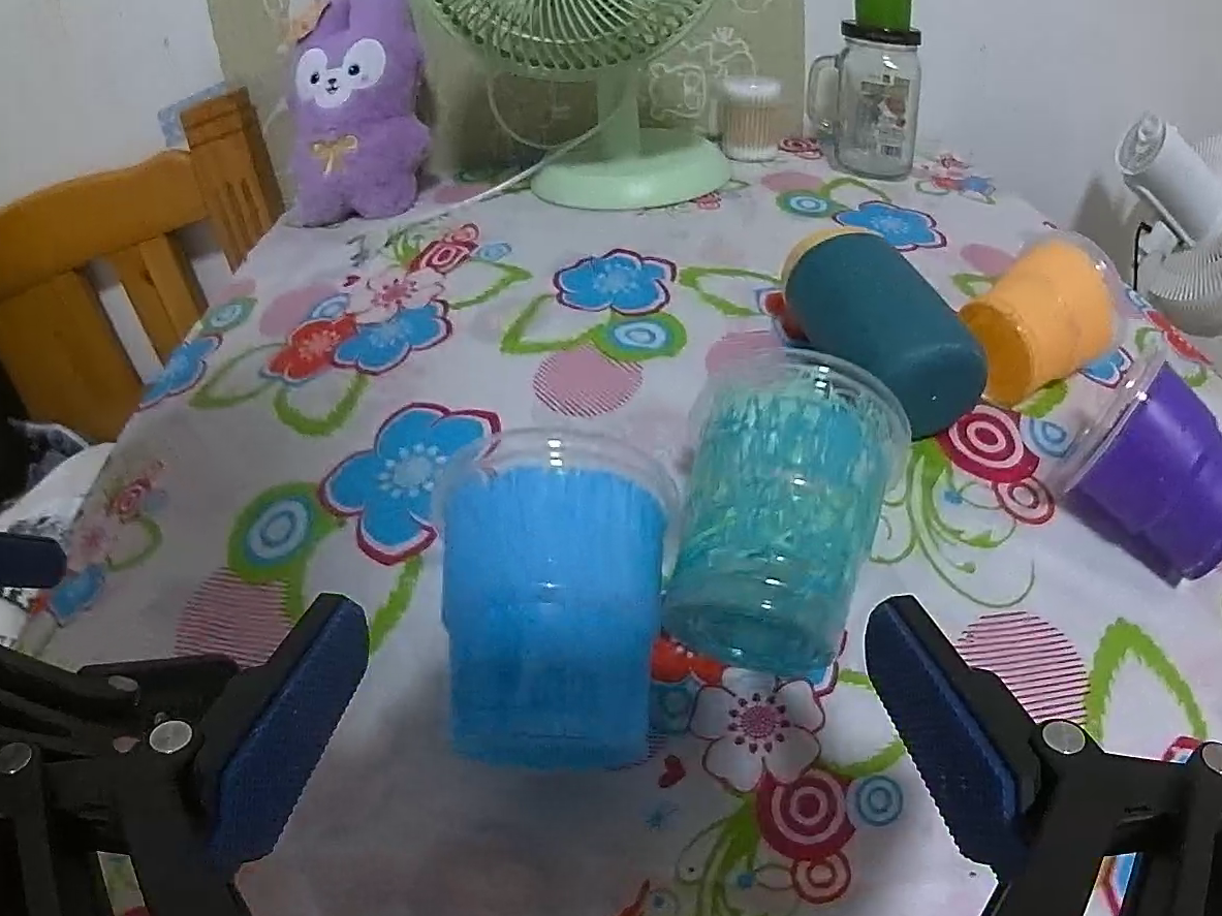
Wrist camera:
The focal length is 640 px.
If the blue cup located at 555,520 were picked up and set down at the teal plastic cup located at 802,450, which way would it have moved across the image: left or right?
Right
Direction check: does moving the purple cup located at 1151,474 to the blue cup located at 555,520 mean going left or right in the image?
Left
